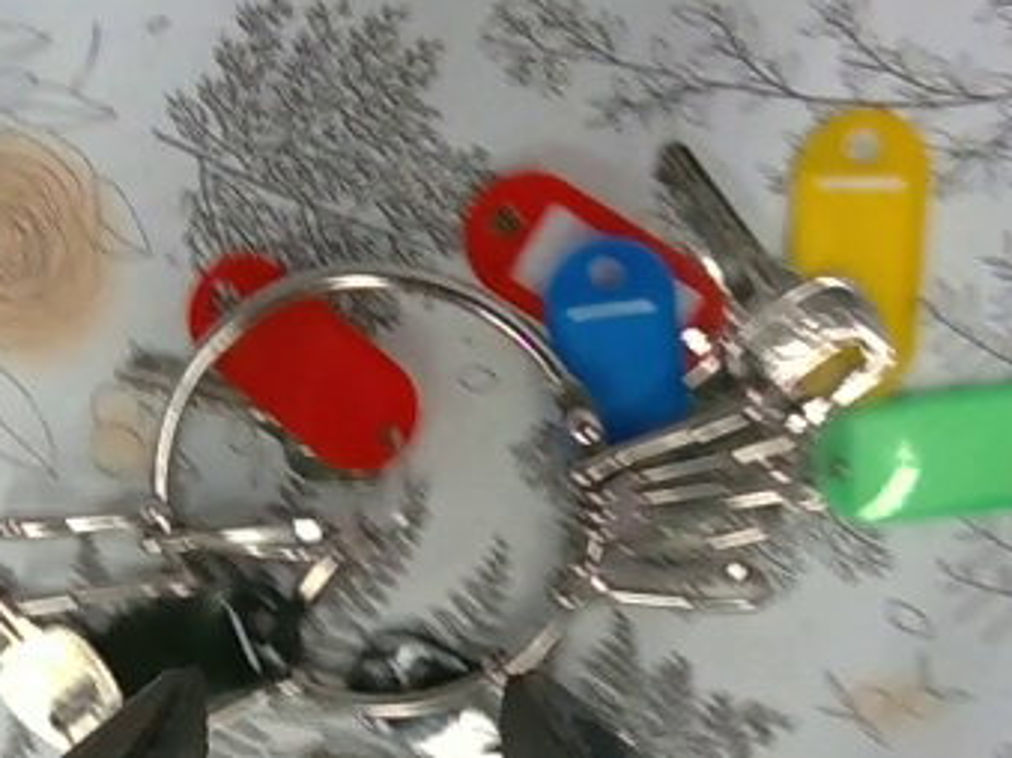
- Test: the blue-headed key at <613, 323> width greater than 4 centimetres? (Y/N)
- N.
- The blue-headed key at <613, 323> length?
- About 3.3 centimetres.
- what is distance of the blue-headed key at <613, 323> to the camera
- About 19.9 centimetres.
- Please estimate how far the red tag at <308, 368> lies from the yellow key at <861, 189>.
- About 9.9 centimetres.
